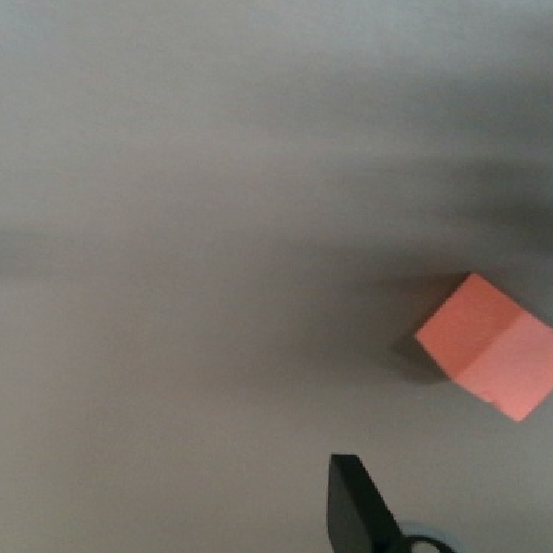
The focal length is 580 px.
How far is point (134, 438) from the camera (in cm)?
42.6
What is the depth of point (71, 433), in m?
0.421
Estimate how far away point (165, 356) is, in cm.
40.2
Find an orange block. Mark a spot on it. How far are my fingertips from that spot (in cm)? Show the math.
Where the fingertips would meet: at (159, 486), depth: about 16.4 cm
Orange block: at (492, 347), depth: about 34.7 cm
Ahead = object depth - fingertip depth = 34.7 - 16.4 = 18.3 cm
Right of the fingertips: about 19.1 cm
Down from the fingertips: about -1.4 cm
Distance = sqrt(ahead^2 + right^2 + down^2) = sqrt(18.3^2 + 19.1^2 + (-1.4)^2) = 26.5 cm
